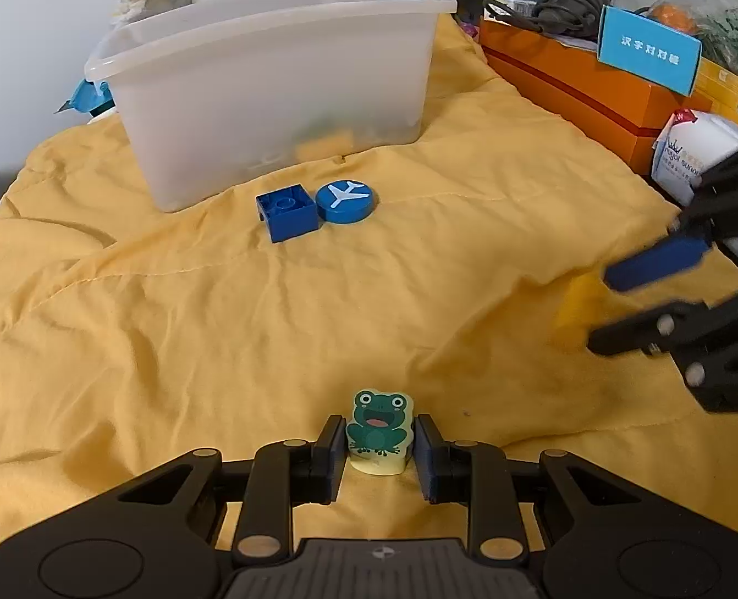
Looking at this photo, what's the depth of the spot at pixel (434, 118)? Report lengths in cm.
Depth: 37.4 cm.
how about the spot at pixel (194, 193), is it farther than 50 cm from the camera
No
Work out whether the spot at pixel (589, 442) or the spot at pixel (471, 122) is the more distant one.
The spot at pixel (471, 122), by depth.
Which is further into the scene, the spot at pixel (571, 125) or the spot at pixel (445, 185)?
The spot at pixel (571, 125) is further away.
